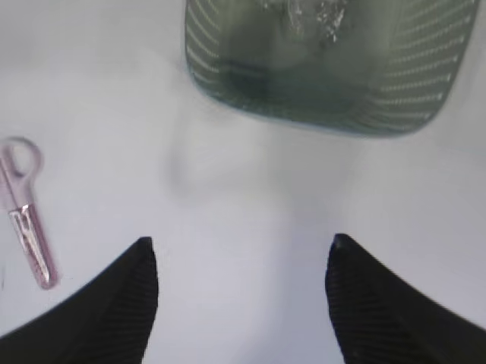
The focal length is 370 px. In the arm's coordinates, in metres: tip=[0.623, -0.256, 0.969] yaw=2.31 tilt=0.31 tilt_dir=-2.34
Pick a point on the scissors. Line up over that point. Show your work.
Scissors: pixel (16, 182)
Going straight down, the gripper lands at: (241, 175)
Gap right in the picture ≈ -0.175 m
Gap up in the picture ≈ -0.005 m
Picture right, in the arm's axes = (cos(yaw), sin(yaw)) = (cos(2.31), sin(2.31)) = (-0.674, 0.739)
Picture up, in the arm's axes = (-sin(yaw), cos(yaw)) = (-0.739, -0.674)
Move = gap right · picture right + gap up · picture up = -0.175 · (-0.674, 0.739) + (-0.005) · (-0.739, -0.674) = (0.122, -0.126) m
Goal = tip + move = (0.623, -0.256) + (0.122, -0.126) = (0.745, -0.382) m
Distance to move = √(0.122² + (-0.126)²) = 0.175 m
Already lined up (within 0.02 m)? 0.175 ≥ 0.02, so no
